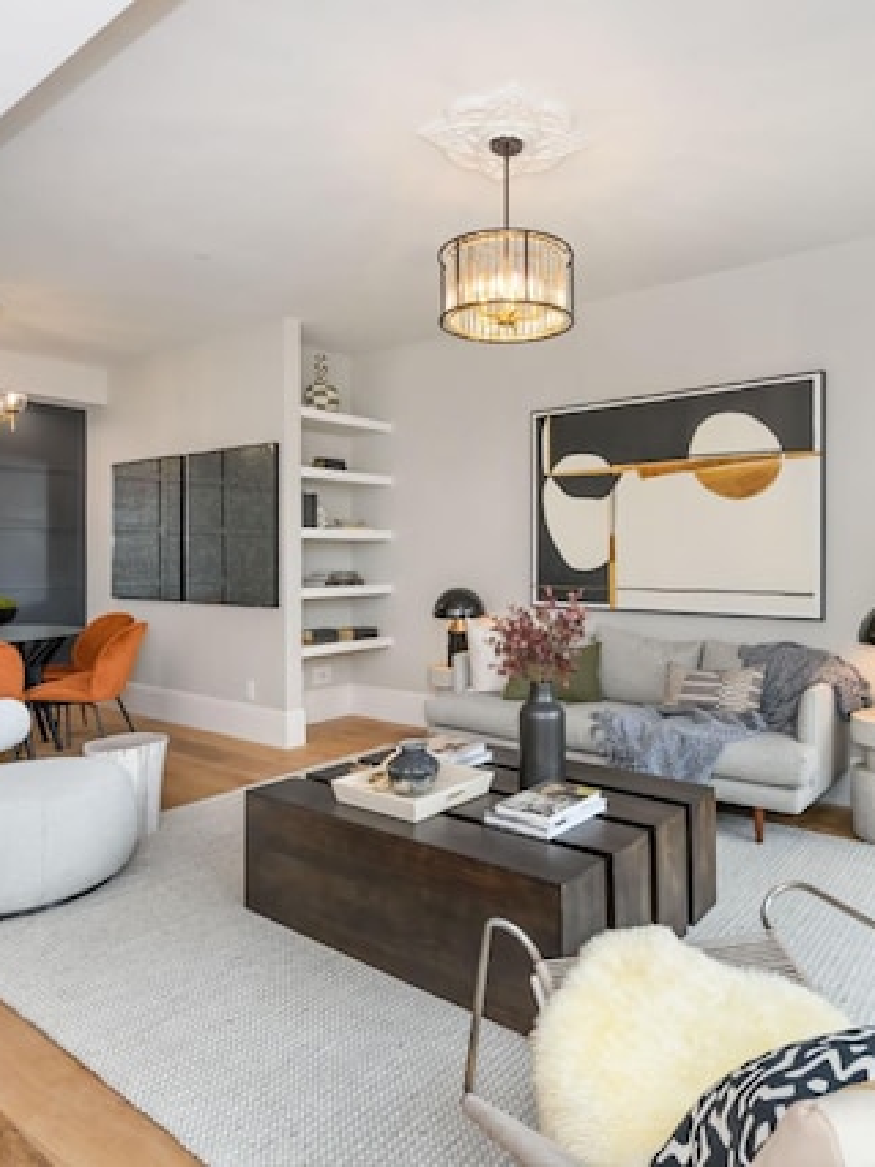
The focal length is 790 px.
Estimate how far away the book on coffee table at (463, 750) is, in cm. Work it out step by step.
Edges: (427, 746), (493, 753)
Real size ≈ 24.7 cm
Size in the image = √((493 − 427)² + (753 − 746)²) = 66 px
Depth = focal length × real size ÷ size in the image = 790 × 24.7 ÷ 66 = 295.7 cm
